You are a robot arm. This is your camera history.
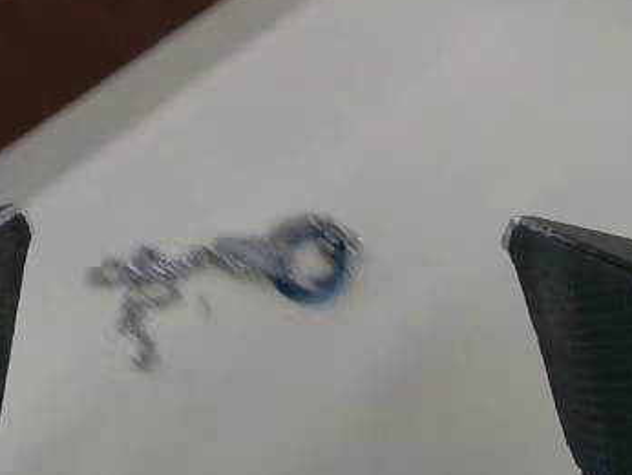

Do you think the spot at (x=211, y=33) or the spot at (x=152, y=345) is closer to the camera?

The spot at (x=152, y=345)

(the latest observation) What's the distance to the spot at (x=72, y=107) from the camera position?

21.5 cm

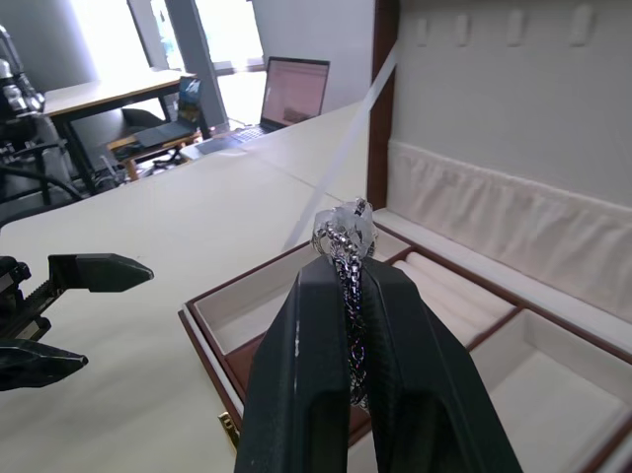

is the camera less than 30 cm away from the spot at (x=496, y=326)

Yes

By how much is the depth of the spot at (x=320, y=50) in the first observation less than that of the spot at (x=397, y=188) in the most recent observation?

8.7 cm

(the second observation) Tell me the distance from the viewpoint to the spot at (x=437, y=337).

6.7 cm

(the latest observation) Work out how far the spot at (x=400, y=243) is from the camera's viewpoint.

28.6 cm

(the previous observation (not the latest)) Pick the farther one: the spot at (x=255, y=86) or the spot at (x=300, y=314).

The spot at (x=255, y=86)

